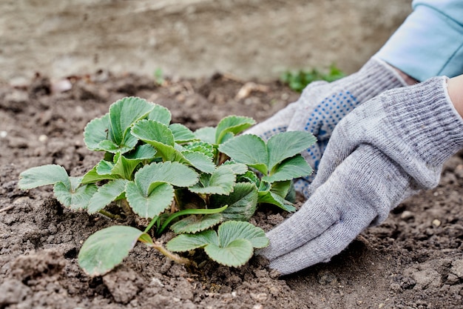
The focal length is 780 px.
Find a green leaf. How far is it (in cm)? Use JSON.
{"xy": [224, 242], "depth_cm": 66.3}
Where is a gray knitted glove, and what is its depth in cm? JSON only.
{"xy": [328, 108], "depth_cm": 81.5}
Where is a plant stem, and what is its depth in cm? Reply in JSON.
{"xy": [190, 213], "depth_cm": 66.8}
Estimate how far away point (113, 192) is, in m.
0.658
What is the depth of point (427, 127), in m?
0.693
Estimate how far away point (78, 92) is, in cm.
103.7
